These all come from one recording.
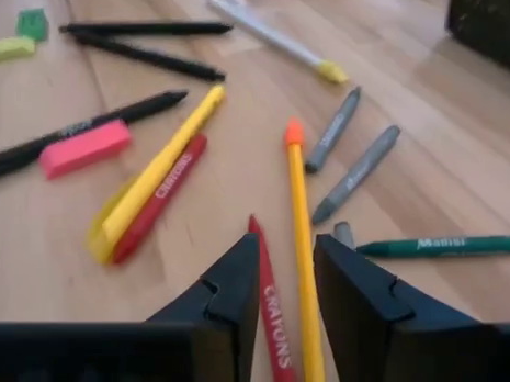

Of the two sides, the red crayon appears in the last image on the left.
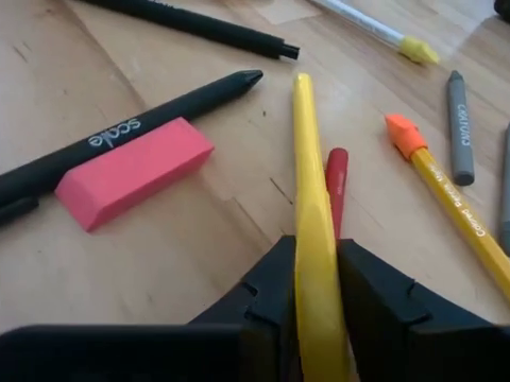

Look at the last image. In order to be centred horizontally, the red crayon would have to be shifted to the left.
